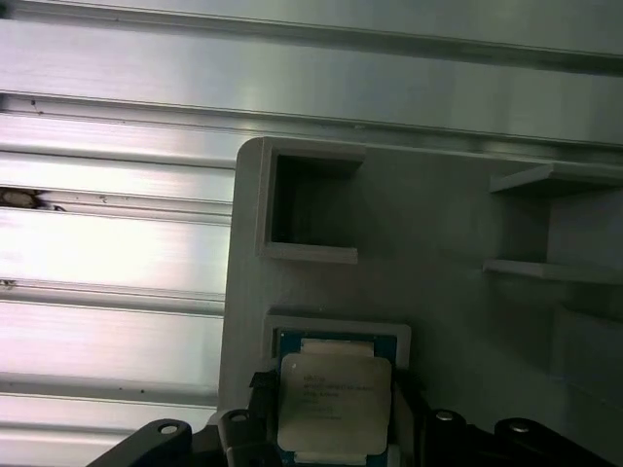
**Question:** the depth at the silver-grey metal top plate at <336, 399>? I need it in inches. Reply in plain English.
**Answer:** The silver-grey metal top plate at <336, 399> sits 5.6 inches from the camera.

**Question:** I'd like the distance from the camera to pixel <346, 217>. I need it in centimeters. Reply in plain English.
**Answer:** From the lens, pixel <346, 217> is about 16.0 centimeters away.

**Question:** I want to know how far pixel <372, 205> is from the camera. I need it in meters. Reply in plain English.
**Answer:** Pixel <372, 205> appears at a camera distance of 0.160 meters.

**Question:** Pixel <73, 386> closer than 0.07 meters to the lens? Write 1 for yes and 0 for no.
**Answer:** 0

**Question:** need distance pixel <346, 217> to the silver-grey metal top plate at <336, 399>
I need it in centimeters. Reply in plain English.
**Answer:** From pixel <346, 217> to the silver-grey metal top plate at <336, 399> it is 7.1 centimeters.

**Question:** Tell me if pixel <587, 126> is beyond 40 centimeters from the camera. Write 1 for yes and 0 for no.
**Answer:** 0

